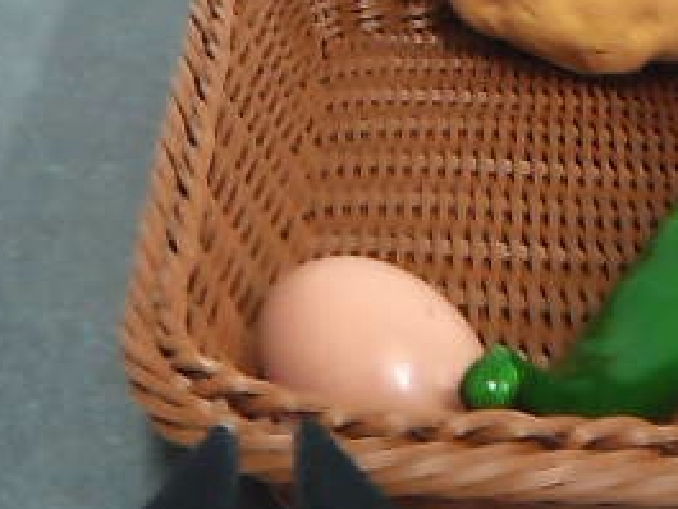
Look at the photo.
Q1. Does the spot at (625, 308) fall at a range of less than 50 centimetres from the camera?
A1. Yes

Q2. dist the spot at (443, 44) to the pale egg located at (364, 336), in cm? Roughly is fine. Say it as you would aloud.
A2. Twenty-one centimetres

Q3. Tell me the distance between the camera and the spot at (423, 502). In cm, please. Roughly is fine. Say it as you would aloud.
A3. Twenty-two centimetres

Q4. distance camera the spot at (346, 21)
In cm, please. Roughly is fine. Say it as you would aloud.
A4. Forty-three centimetres

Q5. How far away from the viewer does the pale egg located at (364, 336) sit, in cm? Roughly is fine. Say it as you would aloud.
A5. Twenty-five centimetres

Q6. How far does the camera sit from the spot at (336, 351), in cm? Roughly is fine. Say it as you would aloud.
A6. Twenty-five centimetres

